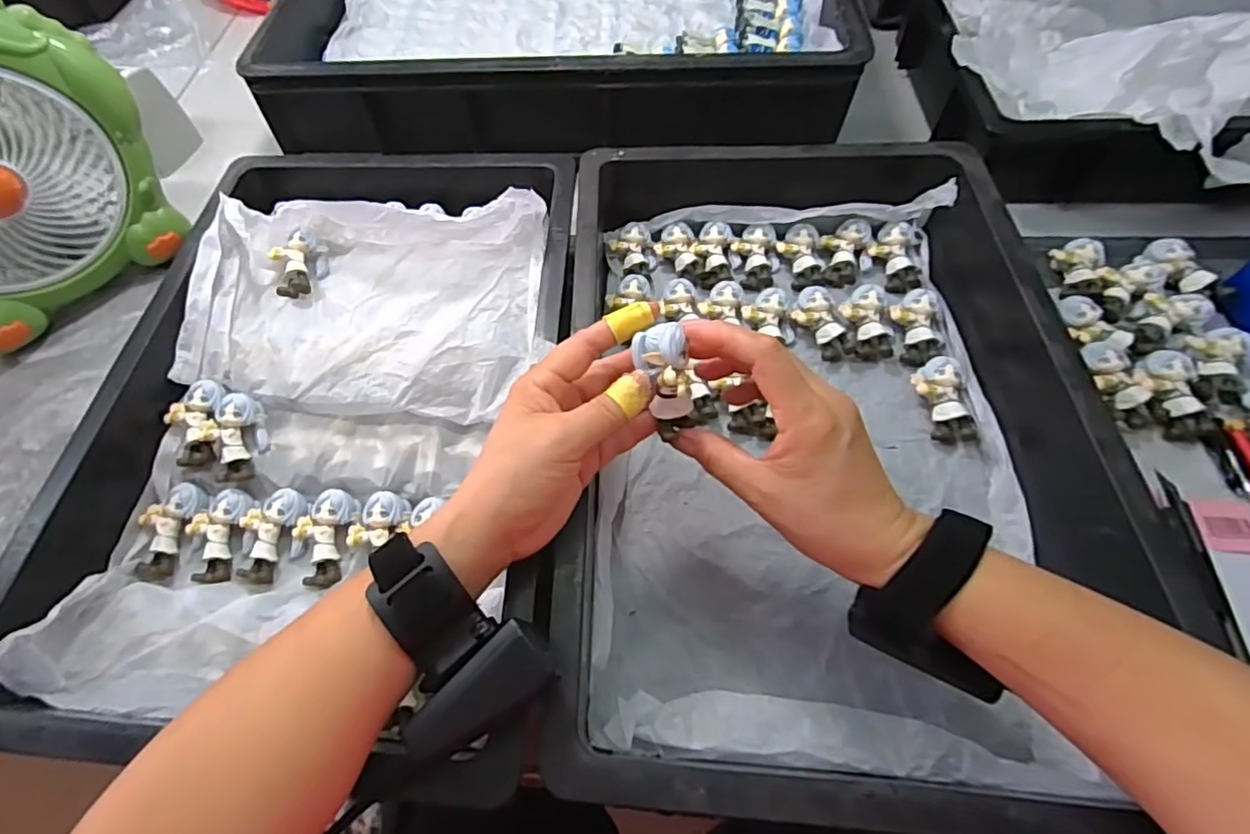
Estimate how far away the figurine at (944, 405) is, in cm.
43.4
